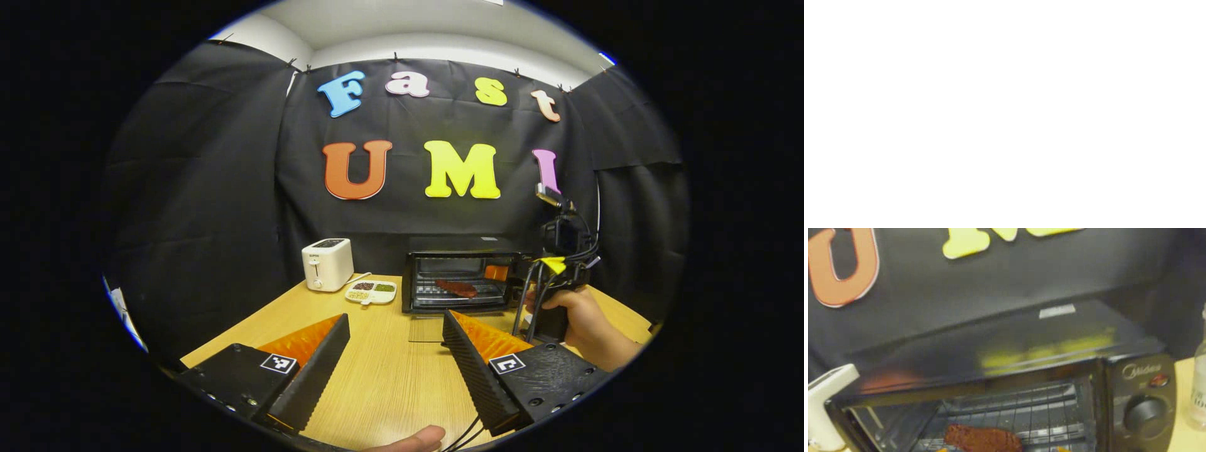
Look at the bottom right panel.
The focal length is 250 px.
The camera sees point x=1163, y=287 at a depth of 0.508 m.
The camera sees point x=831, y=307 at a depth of 0.597 m.
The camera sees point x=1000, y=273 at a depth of 0.539 m.
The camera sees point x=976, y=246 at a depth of 0.529 m.
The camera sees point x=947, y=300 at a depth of 0.564 m.
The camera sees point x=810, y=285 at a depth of 0.586 m.
